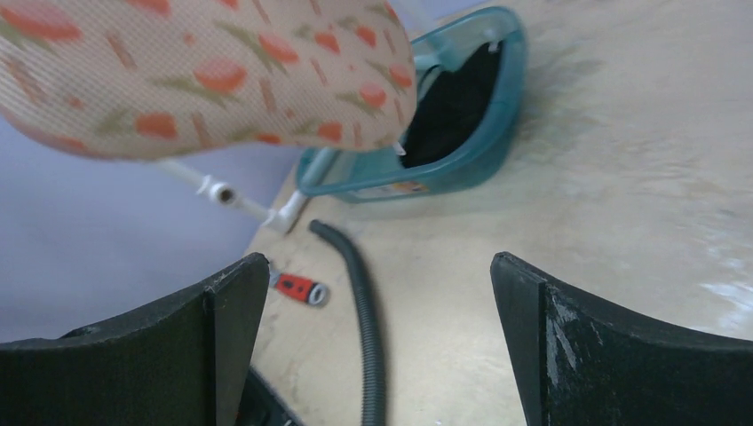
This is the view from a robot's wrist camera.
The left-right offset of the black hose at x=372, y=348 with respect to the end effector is 1.1 centimetres to the left.
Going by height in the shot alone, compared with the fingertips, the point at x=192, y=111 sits higher.
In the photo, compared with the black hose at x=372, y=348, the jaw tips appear higher.
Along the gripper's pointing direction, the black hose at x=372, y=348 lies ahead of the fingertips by 7.4 centimetres.
